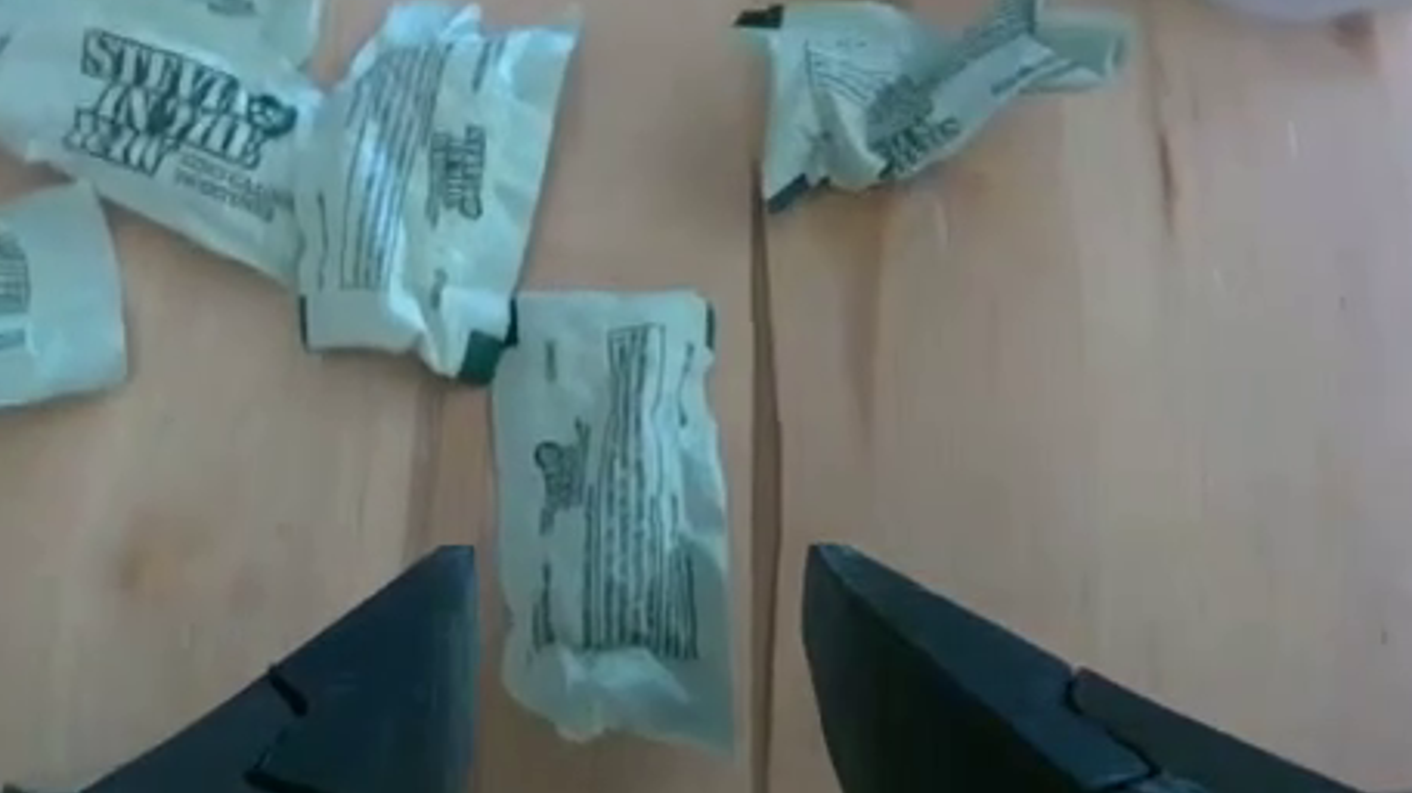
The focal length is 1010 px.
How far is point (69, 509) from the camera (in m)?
0.13
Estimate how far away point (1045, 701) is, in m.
0.07
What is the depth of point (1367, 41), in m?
0.14
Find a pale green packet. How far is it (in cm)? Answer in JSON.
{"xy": [893, 91], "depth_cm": 13.2}
